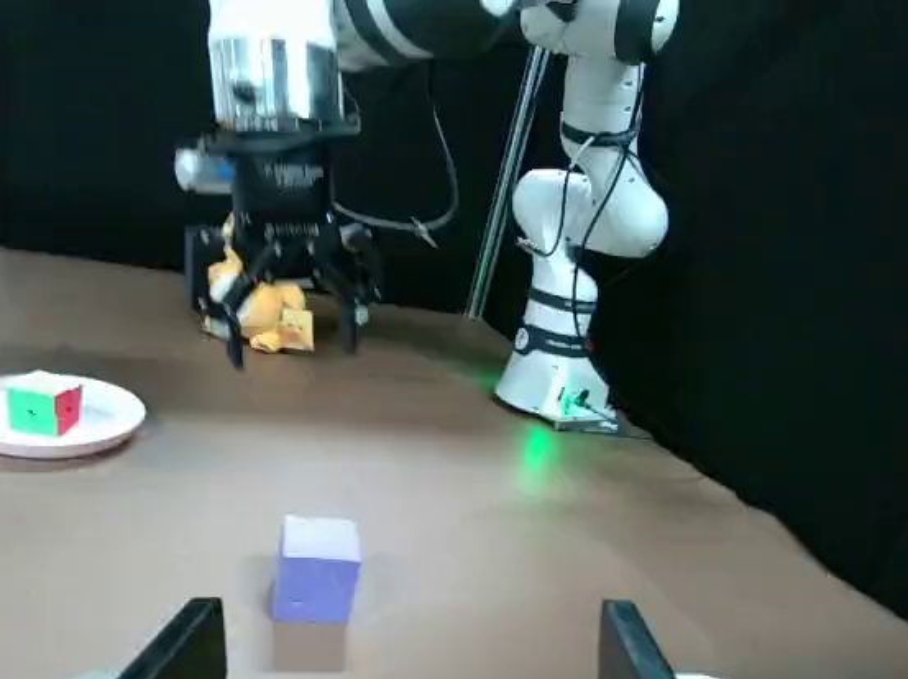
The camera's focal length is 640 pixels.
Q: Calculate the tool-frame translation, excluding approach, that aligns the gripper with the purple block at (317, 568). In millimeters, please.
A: Left by 96 mm; down by 115 mm
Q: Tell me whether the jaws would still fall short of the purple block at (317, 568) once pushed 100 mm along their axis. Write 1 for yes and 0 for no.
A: 1
